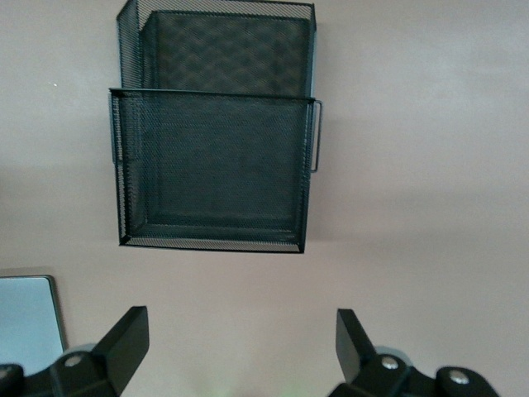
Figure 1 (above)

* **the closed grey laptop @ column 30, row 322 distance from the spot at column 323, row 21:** 75.4 cm.
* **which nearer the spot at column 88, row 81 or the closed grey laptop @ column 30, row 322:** The spot at column 88, row 81.
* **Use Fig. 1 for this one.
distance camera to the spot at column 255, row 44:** 50.5 cm.
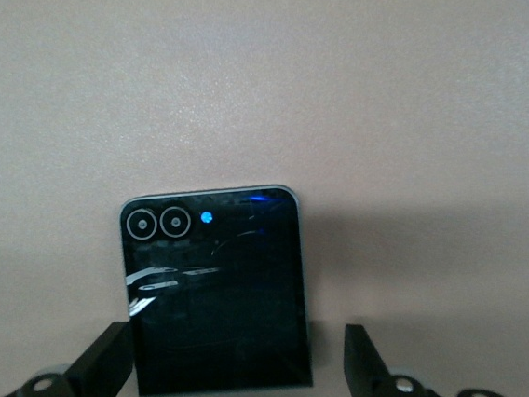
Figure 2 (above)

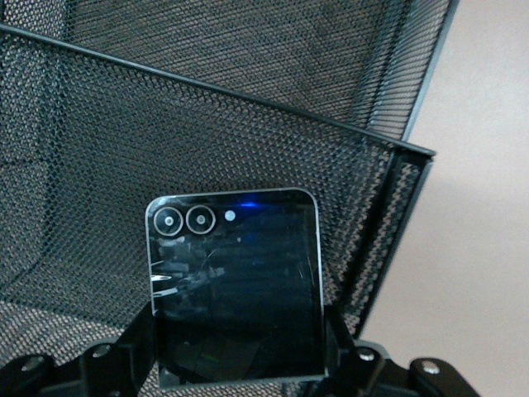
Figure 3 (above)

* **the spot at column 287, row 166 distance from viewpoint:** 25.6 cm.
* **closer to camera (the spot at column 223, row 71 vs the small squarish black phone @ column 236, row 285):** The small squarish black phone @ column 236, row 285.
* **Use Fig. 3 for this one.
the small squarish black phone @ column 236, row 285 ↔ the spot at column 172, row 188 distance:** 15.5 cm.
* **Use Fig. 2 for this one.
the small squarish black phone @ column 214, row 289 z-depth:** 14.4 cm.
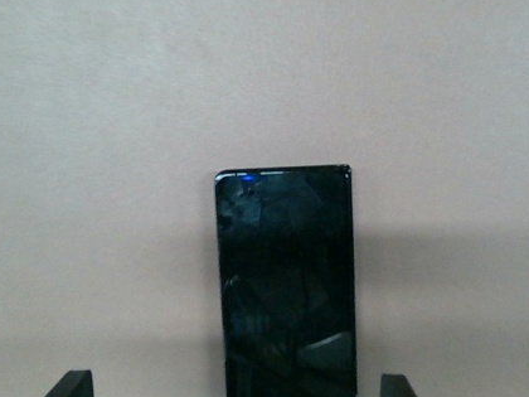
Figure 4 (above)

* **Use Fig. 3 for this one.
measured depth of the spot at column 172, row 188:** 27.2 cm.
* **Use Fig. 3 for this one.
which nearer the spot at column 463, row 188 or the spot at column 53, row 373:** The spot at column 53, row 373.
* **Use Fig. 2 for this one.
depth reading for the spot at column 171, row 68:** 15.1 cm.
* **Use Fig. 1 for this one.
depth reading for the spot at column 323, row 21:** 50.0 cm.
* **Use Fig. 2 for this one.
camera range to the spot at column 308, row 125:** 15.1 cm.
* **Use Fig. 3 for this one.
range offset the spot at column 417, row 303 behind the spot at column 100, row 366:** 20.9 cm.
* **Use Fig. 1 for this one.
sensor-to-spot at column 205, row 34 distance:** 50.0 cm.
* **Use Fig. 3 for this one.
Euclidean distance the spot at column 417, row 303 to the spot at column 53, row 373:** 30.6 cm.
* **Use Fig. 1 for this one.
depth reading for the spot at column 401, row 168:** 55.1 cm.
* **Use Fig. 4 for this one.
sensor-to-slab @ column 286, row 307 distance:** 24.9 cm.
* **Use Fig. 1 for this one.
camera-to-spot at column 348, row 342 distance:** 12.6 cm.
